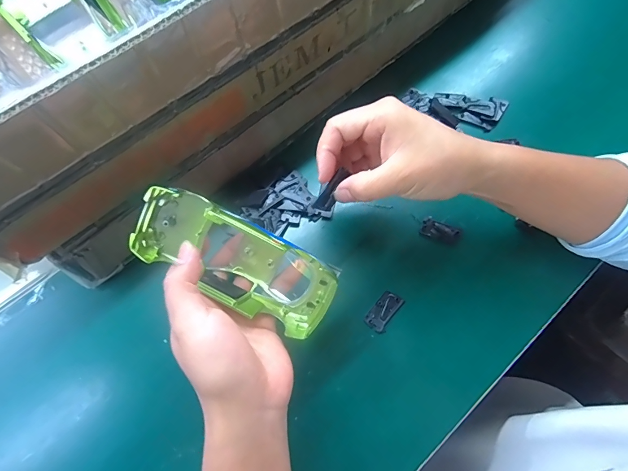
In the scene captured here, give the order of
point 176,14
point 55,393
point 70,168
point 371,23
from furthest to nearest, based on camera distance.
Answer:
point 371,23 > point 55,393 > point 70,168 > point 176,14

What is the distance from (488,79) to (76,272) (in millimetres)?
425

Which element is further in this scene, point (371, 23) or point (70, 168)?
point (371, 23)

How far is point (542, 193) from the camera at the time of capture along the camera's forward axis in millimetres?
252

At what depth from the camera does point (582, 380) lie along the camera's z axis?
523mm

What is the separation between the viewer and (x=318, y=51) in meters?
0.288

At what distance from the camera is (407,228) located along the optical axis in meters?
0.318

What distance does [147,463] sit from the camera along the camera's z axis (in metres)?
0.254

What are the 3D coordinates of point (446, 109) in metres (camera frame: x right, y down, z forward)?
(0.128, -0.122, 0.347)

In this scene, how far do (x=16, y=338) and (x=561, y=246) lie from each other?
1.456 ft

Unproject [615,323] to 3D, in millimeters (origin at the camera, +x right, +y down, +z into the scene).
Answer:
(348, 102, 414)

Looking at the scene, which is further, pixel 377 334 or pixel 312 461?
pixel 377 334

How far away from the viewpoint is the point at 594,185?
0.807 ft

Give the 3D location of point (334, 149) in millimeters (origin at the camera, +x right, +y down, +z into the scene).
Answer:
(14, -58, 239)

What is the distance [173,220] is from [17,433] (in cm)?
19.8

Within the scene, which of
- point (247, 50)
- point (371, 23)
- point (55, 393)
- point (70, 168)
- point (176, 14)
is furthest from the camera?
point (371, 23)

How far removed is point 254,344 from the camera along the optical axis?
22.6cm

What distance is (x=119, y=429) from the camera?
266mm

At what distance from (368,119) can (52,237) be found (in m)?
0.223

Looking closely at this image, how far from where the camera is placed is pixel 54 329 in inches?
11.38

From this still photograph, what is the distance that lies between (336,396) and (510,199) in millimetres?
192

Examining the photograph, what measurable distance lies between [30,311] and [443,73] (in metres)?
0.444

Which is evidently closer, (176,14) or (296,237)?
(176,14)
